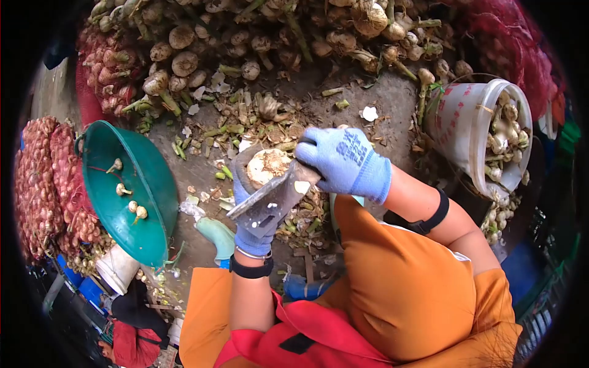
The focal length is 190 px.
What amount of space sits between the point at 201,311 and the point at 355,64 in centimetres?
73.1

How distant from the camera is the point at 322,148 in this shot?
0.739ft

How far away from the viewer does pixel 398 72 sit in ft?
1.200

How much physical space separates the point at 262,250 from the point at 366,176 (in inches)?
7.03

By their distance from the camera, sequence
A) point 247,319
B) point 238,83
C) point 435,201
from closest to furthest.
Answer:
1. point 435,201
2. point 247,319
3. point 238,83

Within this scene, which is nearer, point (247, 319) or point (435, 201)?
point (435, 201)

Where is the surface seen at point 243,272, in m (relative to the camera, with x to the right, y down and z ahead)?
(-0.086, 0.132, 0.257)

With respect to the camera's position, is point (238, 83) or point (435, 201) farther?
point (238, 83)

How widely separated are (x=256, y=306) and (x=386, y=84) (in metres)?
0.552

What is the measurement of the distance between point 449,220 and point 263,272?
11.90 inches

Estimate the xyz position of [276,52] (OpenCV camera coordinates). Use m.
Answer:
(-0.055, -0.307, 0.350)

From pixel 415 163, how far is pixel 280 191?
43.4 cm

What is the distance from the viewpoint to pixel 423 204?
0.228 meters

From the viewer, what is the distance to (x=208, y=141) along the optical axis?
458 millimetres

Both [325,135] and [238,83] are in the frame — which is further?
[238,83]

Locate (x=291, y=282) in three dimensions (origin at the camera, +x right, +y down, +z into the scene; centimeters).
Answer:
(-2.3, 26.9, 47.4)

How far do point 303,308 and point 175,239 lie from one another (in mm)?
662

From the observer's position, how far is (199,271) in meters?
0.461

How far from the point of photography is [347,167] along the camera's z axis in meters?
0.225

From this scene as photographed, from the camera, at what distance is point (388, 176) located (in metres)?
0.235

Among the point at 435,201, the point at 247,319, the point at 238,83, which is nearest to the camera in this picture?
the point at 435,201

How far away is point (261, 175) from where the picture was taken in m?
0.228

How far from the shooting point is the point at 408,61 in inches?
13.61
